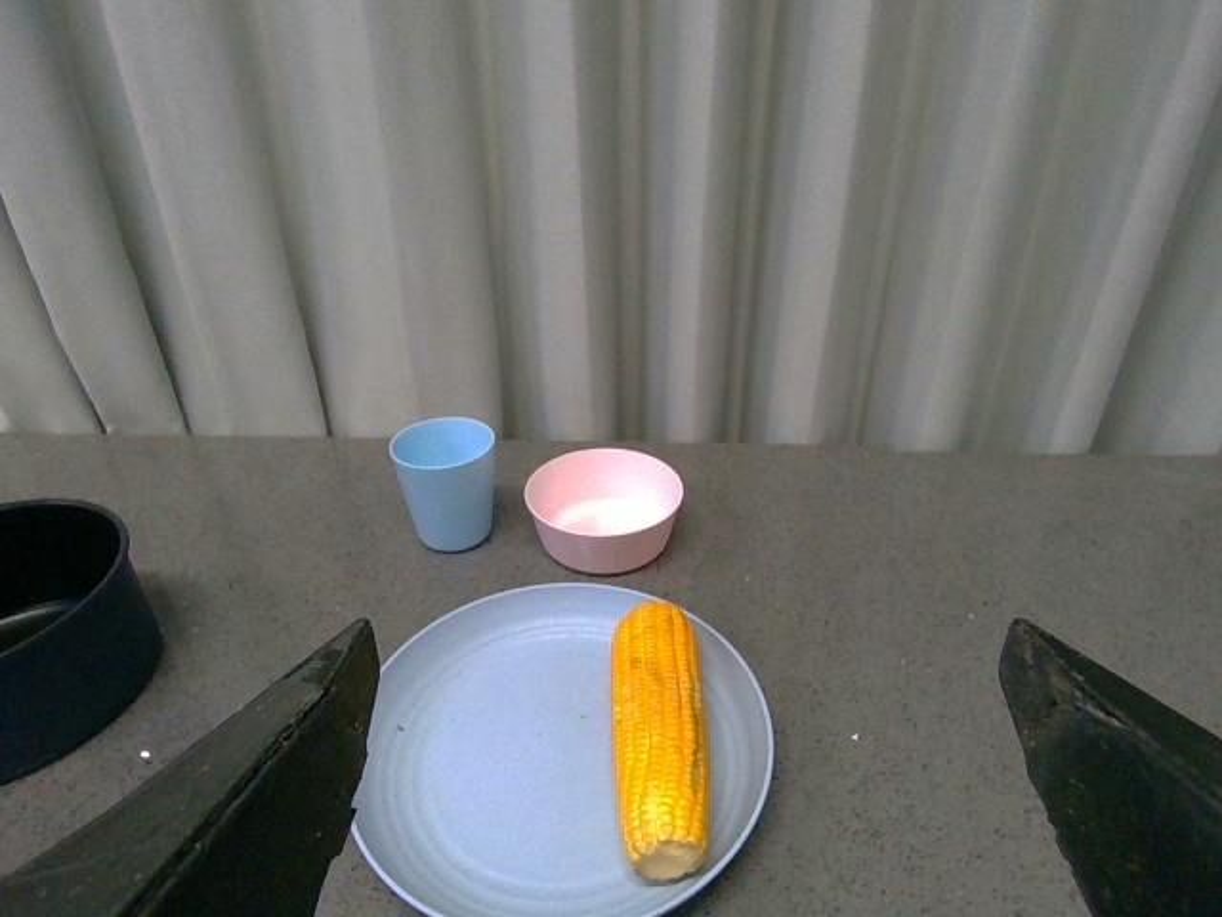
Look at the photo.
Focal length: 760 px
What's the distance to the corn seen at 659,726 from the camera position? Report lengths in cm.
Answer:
37.3cm
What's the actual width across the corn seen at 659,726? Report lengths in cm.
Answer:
4.6cm
